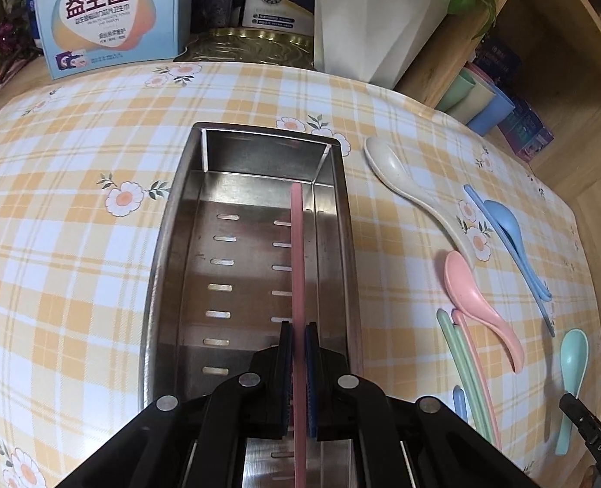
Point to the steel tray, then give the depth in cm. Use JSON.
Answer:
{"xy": [170, 250], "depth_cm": 11.3}

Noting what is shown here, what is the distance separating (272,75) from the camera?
26.4 centimetres

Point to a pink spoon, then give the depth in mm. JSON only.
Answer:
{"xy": [477, 302], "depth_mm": 174}

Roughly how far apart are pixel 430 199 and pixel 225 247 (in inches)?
6.75

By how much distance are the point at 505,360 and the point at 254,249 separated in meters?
0.240

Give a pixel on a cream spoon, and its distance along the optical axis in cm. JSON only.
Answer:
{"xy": [404, 180], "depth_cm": 21.6}

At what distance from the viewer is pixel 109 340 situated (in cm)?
11.7

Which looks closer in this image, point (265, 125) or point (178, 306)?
point (178, 306)

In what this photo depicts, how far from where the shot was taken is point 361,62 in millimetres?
270

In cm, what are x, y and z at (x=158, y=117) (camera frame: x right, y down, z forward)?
(-12.9, -11.8, 20.0)

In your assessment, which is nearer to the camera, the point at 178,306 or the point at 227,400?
the point at 227,400

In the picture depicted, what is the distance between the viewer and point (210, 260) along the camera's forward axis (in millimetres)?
155

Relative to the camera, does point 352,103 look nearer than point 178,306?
No

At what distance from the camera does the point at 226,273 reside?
153 mm

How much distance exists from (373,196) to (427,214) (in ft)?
0.181

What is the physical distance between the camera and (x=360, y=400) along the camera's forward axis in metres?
0.063

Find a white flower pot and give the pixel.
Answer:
[369,29]

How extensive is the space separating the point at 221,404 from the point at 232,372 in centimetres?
7.5

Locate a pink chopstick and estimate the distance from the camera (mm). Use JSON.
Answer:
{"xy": [297, 250], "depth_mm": 151}

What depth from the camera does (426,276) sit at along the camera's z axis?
188mm

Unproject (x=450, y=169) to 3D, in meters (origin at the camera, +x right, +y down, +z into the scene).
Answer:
(0.175, -0.090, 0.268)

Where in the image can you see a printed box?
[113, 20]

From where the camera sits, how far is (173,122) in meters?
0.201
